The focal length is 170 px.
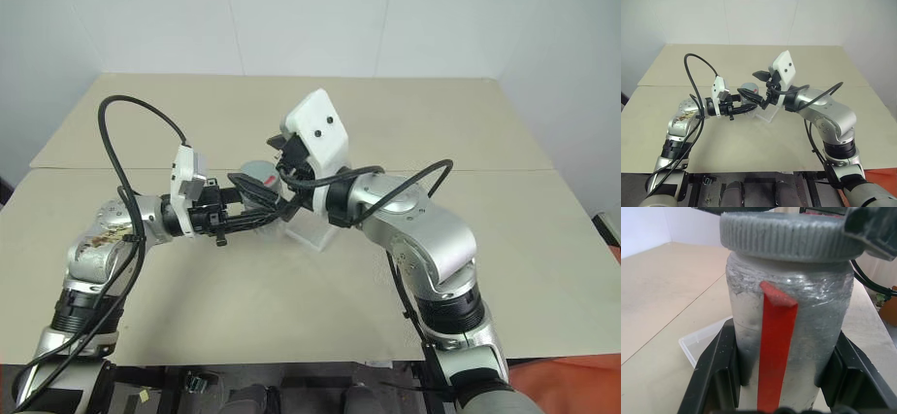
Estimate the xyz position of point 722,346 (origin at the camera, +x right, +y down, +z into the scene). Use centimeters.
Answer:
(-1.4, 1.4, 6.6)

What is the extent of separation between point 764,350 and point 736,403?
0.028 meters

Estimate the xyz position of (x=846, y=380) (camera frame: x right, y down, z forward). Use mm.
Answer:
(32, 25, 61)

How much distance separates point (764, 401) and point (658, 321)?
287 mm

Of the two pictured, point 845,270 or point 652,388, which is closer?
point 845,270

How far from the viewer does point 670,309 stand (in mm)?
327

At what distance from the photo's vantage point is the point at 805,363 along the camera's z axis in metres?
0.060

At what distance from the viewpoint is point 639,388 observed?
19.4 cm

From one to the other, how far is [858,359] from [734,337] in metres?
0.048

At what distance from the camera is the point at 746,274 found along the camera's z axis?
0.179 ft

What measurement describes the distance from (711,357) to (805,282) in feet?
0.138

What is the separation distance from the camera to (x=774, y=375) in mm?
62

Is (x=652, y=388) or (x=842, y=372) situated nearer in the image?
(x=842, y=372)

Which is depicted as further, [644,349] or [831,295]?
[644,349]

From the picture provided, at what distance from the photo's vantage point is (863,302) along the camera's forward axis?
355 millimetres

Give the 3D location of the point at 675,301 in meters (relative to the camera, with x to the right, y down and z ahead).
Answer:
(-0.172, -0.020, 0.347)

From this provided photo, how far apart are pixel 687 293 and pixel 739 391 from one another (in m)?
0.344

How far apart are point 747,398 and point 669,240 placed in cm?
86.2

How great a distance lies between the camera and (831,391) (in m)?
0.067

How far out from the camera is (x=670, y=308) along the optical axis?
1.076ft

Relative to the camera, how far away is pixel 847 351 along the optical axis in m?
0.065
